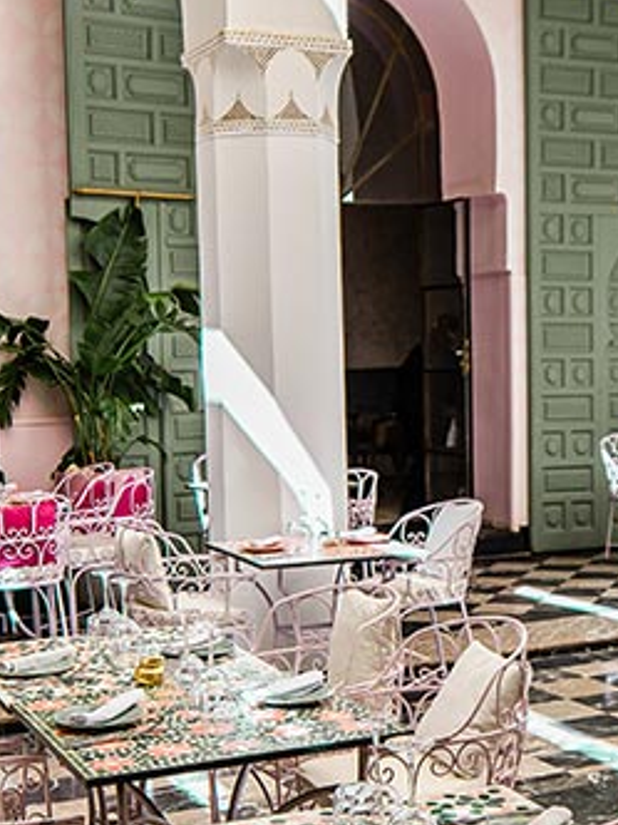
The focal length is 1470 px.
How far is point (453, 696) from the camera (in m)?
3.82
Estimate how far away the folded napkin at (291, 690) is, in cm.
383.9
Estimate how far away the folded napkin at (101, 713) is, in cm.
363.9
